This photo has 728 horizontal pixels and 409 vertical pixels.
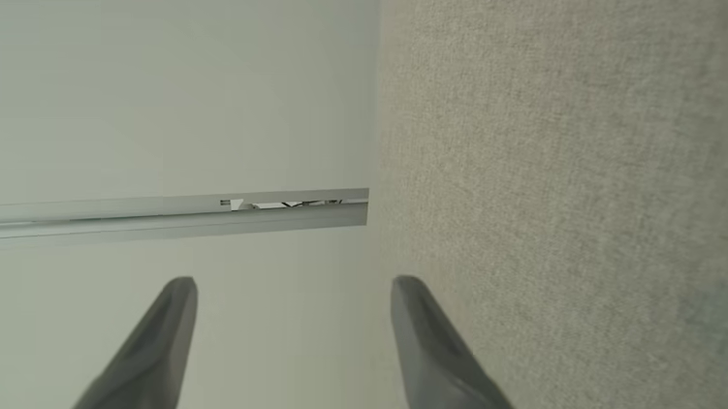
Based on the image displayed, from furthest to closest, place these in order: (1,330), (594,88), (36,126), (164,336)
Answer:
(1,330)
(36,126)
(594,88)
(164,336)

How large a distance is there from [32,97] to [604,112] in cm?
68.7

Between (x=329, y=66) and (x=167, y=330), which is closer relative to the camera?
(x=167, y=330)

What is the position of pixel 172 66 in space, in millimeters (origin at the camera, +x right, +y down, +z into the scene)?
(-260, -189, 634)

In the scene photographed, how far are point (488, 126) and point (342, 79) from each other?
52.0cm

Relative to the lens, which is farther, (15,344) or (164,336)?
(15,344)

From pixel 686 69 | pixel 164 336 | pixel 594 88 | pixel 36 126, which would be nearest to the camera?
pixel 164 336

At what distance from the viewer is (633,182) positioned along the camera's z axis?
142 mm

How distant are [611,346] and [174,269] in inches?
27.40

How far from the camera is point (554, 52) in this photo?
174 millimetres

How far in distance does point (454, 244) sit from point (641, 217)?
0.339 feet

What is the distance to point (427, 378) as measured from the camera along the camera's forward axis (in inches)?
3.25

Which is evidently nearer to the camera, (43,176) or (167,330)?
(167,330)

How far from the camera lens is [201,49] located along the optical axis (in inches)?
25.13

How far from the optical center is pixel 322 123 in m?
0.715

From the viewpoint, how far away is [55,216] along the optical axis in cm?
64.9

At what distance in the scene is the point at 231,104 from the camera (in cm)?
67.0

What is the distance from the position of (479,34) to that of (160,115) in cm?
54.5

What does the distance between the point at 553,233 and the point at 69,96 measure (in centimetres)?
65.3

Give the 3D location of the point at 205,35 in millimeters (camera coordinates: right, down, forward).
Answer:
(-213, -226, 633)

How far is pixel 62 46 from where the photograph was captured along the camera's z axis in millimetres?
587

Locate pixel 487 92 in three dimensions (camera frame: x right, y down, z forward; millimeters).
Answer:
(49, -46, 212)

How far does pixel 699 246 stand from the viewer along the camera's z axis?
0.125 metres
